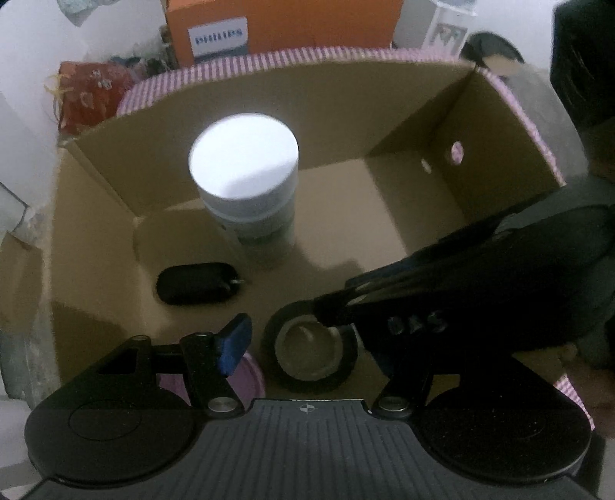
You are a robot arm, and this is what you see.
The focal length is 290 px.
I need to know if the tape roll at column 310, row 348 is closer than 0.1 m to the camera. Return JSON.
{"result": false}

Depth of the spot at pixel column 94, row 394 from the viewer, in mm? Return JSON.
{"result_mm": 53}

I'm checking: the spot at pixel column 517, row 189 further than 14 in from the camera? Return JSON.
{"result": false}

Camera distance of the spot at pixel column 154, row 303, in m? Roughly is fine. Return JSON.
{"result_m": 0.20}

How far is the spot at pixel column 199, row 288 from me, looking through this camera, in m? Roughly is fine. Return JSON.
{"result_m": 0.19}

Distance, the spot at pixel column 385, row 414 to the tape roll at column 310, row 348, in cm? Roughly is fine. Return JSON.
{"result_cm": 13}

